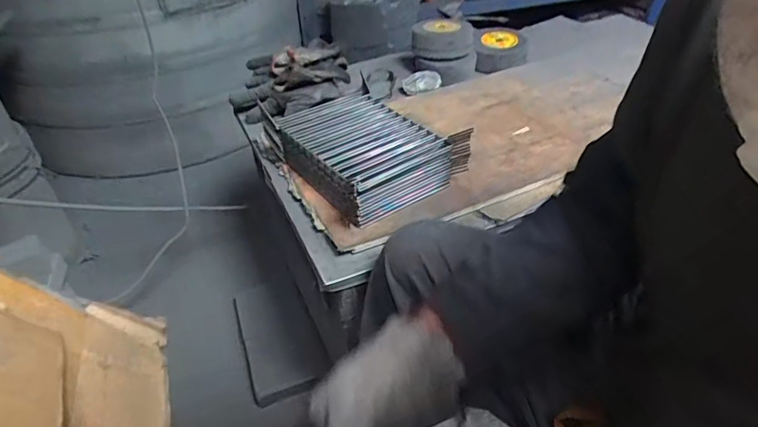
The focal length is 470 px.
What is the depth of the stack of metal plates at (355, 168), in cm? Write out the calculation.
Edge pixels: (286, 163), (472, 127)
Actual span ≈ 31.8 cm
Span in the image = √((472 - 286)² + (163 - 127)²) = 189 px
Distance = focal length · actual span / span in the image = 470 · 31.8 / 189 = 79.1 cm
